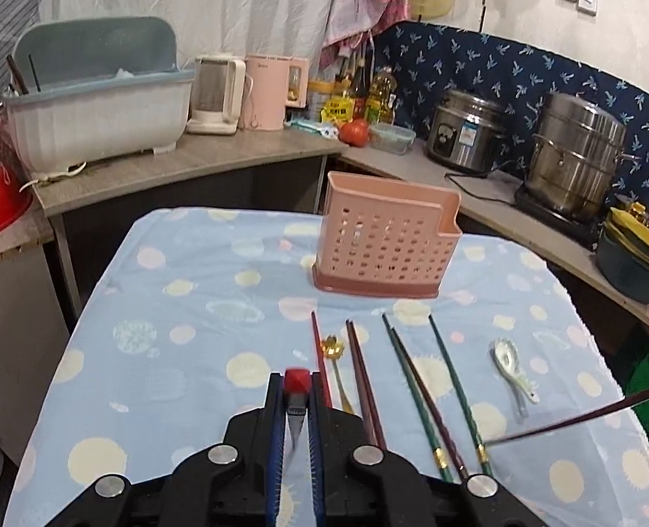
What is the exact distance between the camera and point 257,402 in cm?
33.3

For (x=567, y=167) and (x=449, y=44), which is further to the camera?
(x=449, y=44)

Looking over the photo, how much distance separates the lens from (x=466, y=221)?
35.31 inches

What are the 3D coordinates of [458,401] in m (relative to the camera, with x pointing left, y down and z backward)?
(-0.150, 0.149, -0.369)

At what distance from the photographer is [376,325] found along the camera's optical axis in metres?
0.459

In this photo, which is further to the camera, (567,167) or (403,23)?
(403,23)

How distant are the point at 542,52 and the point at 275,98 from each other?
98.9 cm

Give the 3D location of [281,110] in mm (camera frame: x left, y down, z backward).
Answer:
(122, -464, -1048)

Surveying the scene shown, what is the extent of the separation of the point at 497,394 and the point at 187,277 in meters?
0.423

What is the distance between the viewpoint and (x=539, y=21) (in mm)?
1045

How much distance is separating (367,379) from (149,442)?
8.97 inches

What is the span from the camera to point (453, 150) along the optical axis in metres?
1.118

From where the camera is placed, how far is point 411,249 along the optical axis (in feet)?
1.570

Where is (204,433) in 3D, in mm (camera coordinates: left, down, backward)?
(105, 150, -291)

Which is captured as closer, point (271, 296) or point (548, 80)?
point (271, 296)

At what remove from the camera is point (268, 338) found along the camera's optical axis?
1.339ft

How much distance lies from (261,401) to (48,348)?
604 millimetres

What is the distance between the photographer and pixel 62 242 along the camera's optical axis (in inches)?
22.13

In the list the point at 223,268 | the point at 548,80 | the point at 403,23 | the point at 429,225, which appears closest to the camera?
the point at 429,225

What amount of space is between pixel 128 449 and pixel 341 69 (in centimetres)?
153.6

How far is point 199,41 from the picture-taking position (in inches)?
35.26

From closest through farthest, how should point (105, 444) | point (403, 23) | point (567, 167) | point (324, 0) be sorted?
point (105, 444) < point (567, 167) < point (324, 0) < point (403, 23)

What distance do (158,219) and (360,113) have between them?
3.367 feet
